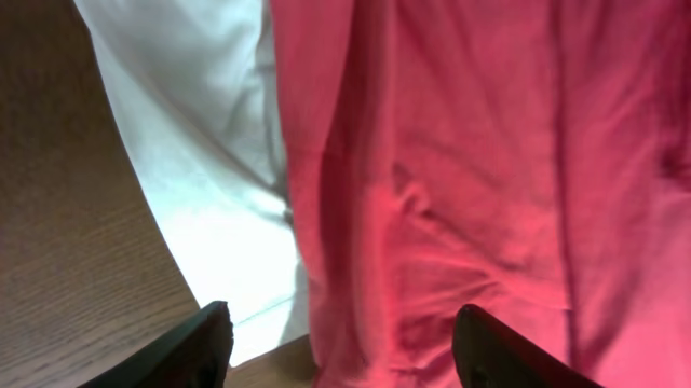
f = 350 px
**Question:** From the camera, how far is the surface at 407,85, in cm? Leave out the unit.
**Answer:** 16.2

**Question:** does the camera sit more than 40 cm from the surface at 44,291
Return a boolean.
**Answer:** false

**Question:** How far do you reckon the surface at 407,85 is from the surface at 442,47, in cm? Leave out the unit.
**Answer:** 2.4

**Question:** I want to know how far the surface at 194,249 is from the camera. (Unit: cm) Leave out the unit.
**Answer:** 16.7

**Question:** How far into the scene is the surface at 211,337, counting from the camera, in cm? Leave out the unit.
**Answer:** 8.1

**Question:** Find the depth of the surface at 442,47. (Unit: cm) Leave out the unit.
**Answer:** 16.1

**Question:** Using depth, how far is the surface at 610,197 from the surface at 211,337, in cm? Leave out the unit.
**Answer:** 21.0

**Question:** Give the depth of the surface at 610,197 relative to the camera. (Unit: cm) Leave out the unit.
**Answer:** 19.0

